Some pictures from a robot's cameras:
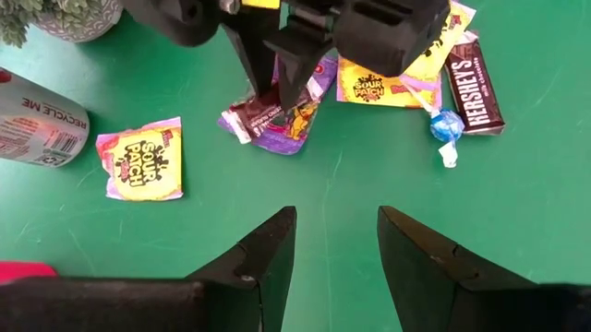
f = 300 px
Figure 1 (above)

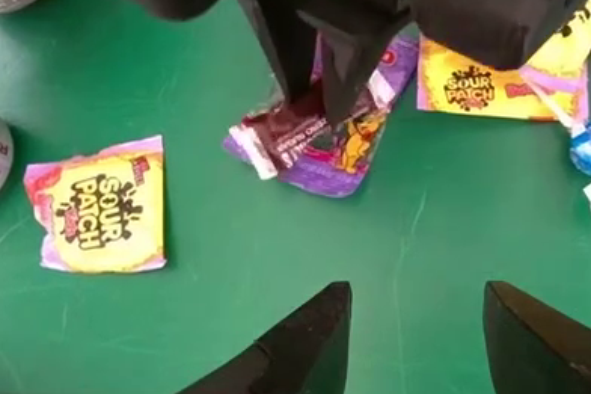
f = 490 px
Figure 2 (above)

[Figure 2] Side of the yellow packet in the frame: left.
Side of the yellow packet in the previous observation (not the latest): left.
